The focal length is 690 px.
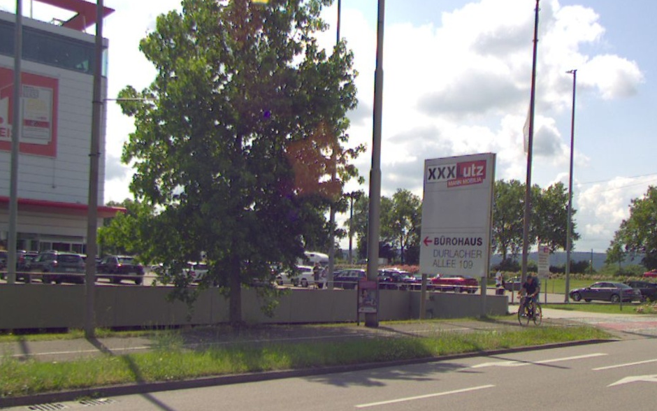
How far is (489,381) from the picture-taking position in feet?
35.0

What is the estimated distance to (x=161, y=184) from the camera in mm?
18114

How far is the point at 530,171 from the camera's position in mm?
25731

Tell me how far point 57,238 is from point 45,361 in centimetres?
6808

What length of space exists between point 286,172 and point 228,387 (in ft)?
23.0

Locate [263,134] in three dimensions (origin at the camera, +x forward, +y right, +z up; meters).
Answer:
(17.27, -1.61, 1.66)

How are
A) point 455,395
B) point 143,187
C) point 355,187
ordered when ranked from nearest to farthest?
point 455,395 → point 143,187 → point 355,187

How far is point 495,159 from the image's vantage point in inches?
974

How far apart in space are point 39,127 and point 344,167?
200 feet

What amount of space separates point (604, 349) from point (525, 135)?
1240 cm

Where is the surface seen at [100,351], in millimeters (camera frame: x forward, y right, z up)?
(10884, -3668, -2252)

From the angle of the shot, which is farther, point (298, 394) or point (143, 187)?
point (143, 187)

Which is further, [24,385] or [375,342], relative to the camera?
[375,342]

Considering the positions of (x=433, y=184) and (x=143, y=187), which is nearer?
(x=143, y=187)

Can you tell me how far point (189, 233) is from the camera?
17.5 m

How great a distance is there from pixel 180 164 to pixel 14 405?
8.36 m

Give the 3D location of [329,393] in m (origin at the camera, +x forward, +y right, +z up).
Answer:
(9.46, 0.02, -2.50)

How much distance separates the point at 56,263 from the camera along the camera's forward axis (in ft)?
104

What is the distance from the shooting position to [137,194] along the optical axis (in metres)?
17.3

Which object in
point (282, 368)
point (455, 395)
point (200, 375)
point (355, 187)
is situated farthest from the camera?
point (355, 187)

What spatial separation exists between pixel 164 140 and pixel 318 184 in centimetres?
413

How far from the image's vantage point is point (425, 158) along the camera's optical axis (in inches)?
1050

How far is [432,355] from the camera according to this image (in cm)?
1382
